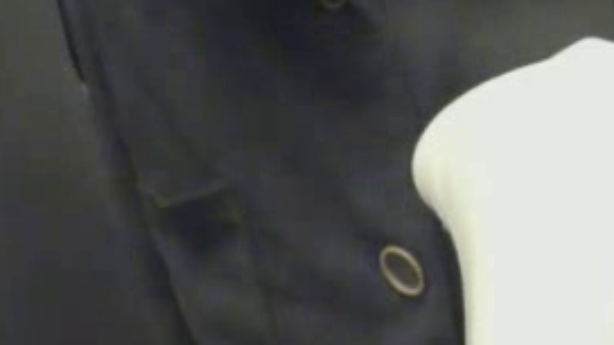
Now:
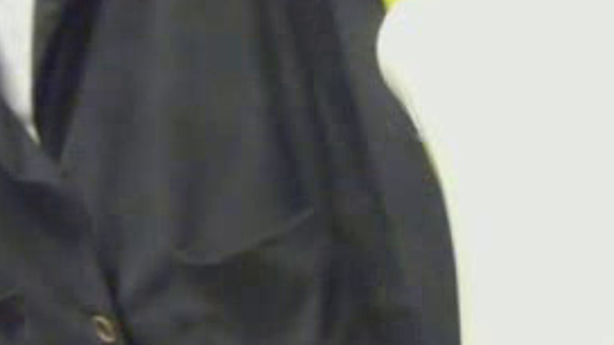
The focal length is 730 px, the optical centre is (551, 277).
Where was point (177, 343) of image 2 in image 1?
hidden
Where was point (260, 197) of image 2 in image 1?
out of view
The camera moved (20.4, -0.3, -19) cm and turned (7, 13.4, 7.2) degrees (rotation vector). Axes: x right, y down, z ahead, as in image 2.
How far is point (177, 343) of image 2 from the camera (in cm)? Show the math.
Match in image 1: hidden, so can't triangulate
Depth ~ 43.0 cm
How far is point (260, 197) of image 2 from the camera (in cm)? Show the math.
Match in image 1: out of view, so can't triangulate
Depth ~ 40.6 cm
